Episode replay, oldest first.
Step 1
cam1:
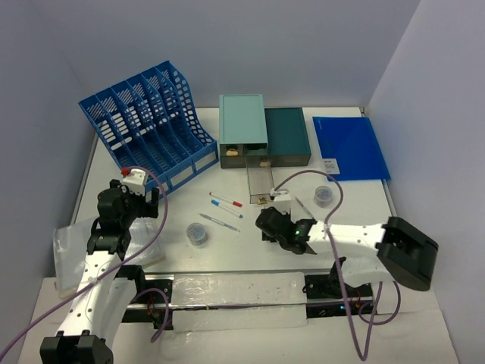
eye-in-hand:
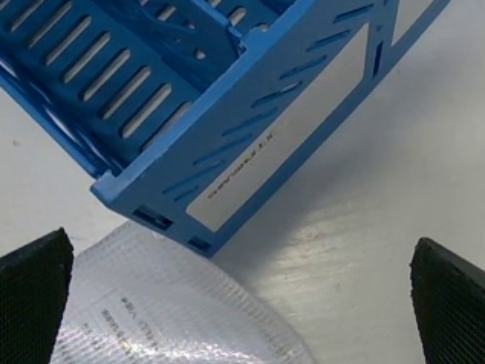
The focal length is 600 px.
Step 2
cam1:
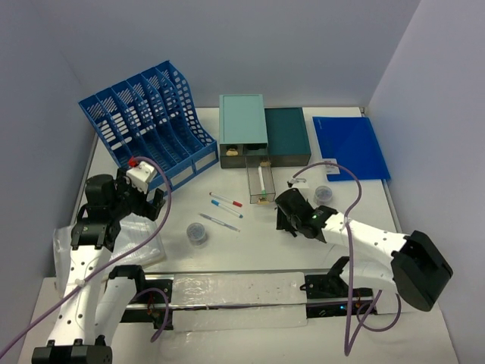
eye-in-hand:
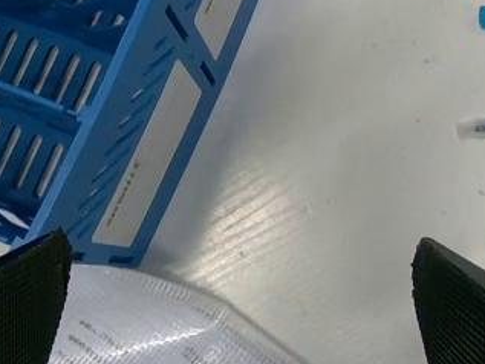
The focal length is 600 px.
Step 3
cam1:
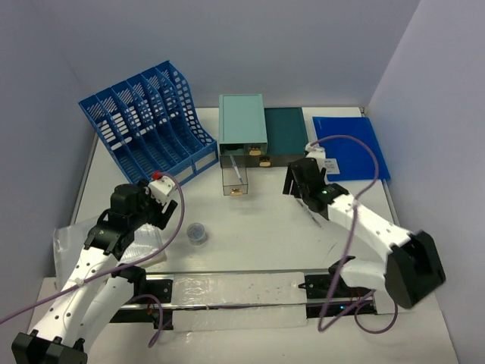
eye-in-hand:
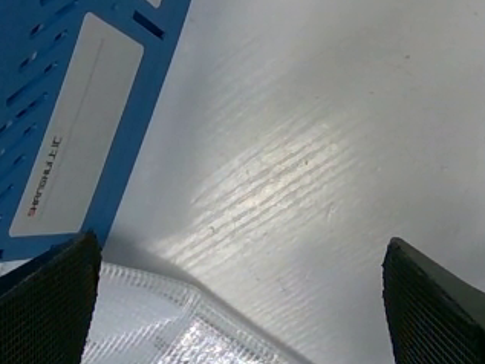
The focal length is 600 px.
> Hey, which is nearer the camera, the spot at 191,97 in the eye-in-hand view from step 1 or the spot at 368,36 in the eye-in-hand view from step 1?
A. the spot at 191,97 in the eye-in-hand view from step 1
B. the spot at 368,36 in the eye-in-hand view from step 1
B. the spot at 368,36 in the eye-in-hand view from step 1
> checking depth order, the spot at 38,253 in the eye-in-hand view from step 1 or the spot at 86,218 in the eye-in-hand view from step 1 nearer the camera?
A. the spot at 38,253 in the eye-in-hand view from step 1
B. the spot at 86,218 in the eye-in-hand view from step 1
A. the spot at 38,253 in the eye-in-hand view from step 1
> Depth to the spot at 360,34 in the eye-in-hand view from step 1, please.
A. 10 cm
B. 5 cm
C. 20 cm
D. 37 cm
C. 20 cm
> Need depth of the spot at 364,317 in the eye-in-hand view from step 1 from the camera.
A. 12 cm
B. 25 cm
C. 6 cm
B. 25 cm
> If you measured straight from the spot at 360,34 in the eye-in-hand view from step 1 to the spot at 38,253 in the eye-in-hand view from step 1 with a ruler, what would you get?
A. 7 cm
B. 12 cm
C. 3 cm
B. 12 cm
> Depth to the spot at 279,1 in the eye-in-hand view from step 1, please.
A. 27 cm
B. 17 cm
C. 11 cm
A. 27 cm
